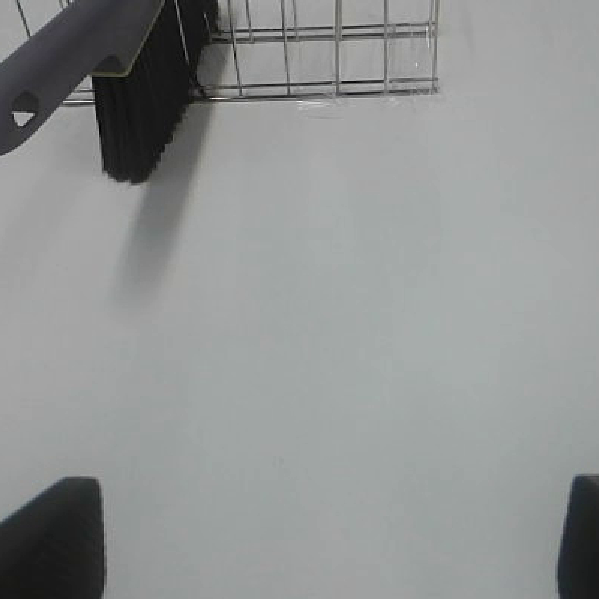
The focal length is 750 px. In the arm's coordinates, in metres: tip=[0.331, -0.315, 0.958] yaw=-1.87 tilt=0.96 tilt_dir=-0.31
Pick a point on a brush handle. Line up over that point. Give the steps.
Brush handle: pixel (96, 36)
Spot straight below the gripper: below the picture
Error right in the picture ~ -0.122 m
Error up in the picture ~ 0.330 m
Picture right, in the arm's axes = (cos(yaw), sin(yaw)) = (cos(-1.87), sin(-1.87)) = (-0.295, -0.956)
Picture up, in the arm's axes = (-sin(yaw), cos(yaw)) = (0.956, -0.295)
Move = error right * picture right + error up * picture up = -0.122 * (-0.295, -0.956) + 0.330 * (0.956, -0.295) = (0.351, 0.019) m
New position = tip + move = (0.331, -0.315) + (0.351, 0.019) = (0.682, -0.296) m
Distance to move = sqrt(0.351**2 + 0.019**2) = 0.352 m
Lined up already (within 0.02 m)? 0.352 >= 0.02, so no
